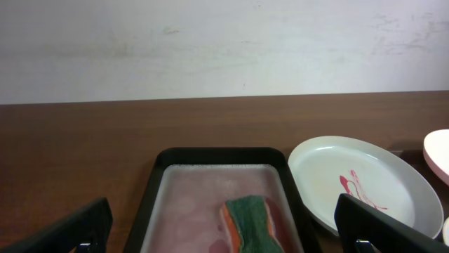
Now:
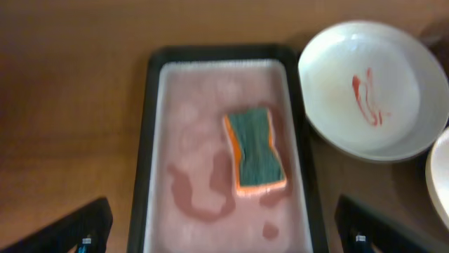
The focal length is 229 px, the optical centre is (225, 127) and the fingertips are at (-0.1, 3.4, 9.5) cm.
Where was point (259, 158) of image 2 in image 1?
[259, 242]
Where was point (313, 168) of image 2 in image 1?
[320, 251]
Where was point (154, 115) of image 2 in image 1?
[152, 206]
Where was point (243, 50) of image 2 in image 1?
[240, 154]
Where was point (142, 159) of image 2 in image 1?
[130, 247]
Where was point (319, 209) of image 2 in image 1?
out of view
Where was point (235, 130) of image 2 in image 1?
[233, 215]
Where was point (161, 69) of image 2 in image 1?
[165, 169]
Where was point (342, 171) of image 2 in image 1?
out of view
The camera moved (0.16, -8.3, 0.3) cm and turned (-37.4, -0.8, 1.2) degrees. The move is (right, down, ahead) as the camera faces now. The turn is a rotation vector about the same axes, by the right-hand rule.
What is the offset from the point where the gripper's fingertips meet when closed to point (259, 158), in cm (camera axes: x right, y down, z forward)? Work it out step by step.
Same point in image 1: (259, 242)
Lens distortion: small
With the camera's turn undone = (259, 242) rotated by (37.4, 0.8, -1.2) degrees = (260, 83)
Disparity in y = 83 - 158 = -75 px
Pixels from centre = 83 - 127 = -44 px
Depth = (focal length * move down - pixels from centre * move ahead) / disparity = (229 * (-8.3) - (-44) * 0.3) / (-75) = (-1900.7 - (-13.2)) / (-75) = -1887.5 / (-75) = 25.2 cm
Right of the camera = (x - centre x) * depth / focal length = (259 - 225) * 25.2 / 229 = 3.7 cm
Down from the camera = (y - centre y) * depth / focal length = (158 - 127) * 25.2 / 229 = 3.4 cm
Offset = (right, down, depth) - fingertips = (3.7, 3.4, 25.2) - (-0.1, 3.4, 9.5) = (3.8, 0.0, 15.7) cm
Between the fingers? no
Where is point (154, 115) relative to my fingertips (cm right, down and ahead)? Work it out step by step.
Same point in image 1: (152, 206)
Lens distortion: small
With the camera's turn undone = (152, 206) rotated by (37.4, 0.8, -1.2) degrees = (156, 52)
Disparity in y = 52 - 115 = -63 px
Pixels from centre = 52 - 127 = -75 px
Depth = (focal length * move down - pixels from centre * move ahead) / disparity = (229 * (-8.3) - (-75) * 0.3) / (-63) = (-1900.7 - (-22.5)) / (-63) = -1878.2 / (-63) = 29.8 cm
Right of the camera = (x - centre x) * depth / focal length = (154 - 225) * 29.8 / 229 = -9.2 cm
Down from the camera = (y - centre y) * depth / focal length = (115 - 127) * 29.8 / 229 = -1.6 cm
Offset = (right, down, depth) - fingertips = (-9.2, -1.6, 29.8) - (-0.1, 3.4, 9.5) = (-9.1, -5.0, 20.3) cm
Between the fingers? no
